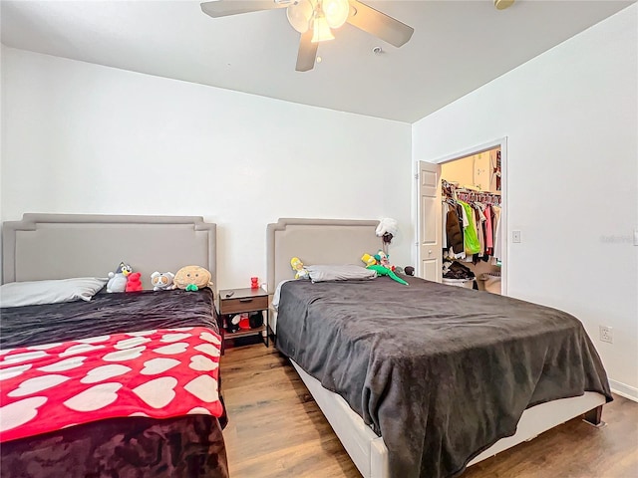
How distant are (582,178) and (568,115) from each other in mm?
539

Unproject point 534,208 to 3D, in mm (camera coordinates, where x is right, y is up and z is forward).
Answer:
(1927, 271, 2547)

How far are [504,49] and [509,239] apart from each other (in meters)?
1.66

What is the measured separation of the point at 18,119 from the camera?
2.42 meters

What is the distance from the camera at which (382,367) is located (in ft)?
3.88

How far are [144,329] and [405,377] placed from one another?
1342 mm

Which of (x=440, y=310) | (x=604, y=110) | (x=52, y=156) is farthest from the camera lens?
(x=52, y=156)

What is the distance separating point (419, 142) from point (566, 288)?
2.44m

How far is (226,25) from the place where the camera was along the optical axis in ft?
6.84

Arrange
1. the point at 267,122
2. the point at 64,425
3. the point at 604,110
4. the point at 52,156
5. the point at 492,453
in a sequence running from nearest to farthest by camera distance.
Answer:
the point at 64,425
the point at 492,453
the point at 604,110
the point at 52,156
the point at 267,122

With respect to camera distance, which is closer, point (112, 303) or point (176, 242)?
point (112, 303)

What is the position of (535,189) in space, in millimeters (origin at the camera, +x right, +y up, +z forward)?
(1930, 439, 2539)

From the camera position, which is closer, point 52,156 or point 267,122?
point 52,156

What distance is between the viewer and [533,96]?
254cm

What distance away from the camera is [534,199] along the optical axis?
8.36 feet

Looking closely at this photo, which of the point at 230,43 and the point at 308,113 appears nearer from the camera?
the point at 230,43

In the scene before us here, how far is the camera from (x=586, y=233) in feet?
7.20

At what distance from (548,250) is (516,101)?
4.65 feet

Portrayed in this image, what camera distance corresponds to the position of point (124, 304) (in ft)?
6.73

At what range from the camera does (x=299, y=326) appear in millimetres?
2117

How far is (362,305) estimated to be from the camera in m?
1.93

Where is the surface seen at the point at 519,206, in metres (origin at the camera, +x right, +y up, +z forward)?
(1.88, 0.30, 2.67)

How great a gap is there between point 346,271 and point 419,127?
236 cm
